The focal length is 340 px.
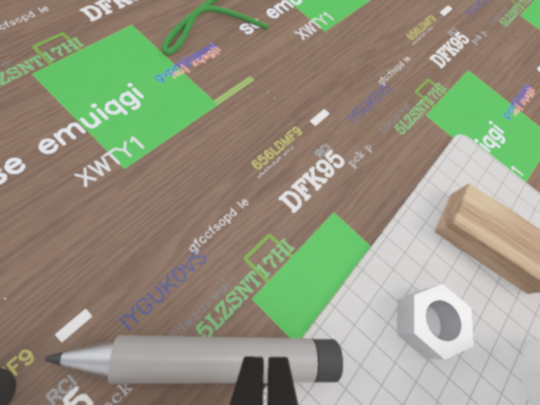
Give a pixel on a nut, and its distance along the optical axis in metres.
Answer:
(447, 315), 0.186 metres

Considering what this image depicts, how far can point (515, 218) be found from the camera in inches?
8.16

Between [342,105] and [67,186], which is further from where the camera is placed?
[342,105]

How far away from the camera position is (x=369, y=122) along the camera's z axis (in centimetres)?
24.3

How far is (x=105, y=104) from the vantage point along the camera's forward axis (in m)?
0.208

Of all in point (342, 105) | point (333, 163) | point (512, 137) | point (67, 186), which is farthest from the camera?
point (512, 137)

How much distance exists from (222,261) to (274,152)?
7.7 centimetres

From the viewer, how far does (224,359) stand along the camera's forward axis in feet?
0.482

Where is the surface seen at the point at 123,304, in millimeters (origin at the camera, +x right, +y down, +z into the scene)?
(-71, 50, 168)

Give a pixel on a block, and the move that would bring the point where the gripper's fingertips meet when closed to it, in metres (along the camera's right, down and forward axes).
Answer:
[493,236], offset (0.130, -0.027, 0.107)

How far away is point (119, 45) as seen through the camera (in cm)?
22.7

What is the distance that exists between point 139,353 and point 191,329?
3.1 cm

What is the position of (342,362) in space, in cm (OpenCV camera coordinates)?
(3.3, 7.2, 15.6)

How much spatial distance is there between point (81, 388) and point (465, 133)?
0.934 feet

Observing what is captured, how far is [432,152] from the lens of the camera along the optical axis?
24.3 centimetres

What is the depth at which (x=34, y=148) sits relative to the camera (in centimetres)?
18.9

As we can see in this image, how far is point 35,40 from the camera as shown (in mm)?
216

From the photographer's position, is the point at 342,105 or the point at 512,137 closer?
the point at 342,105

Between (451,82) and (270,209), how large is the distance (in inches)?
7.55

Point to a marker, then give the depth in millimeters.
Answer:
(200, 359), 145 millimeters
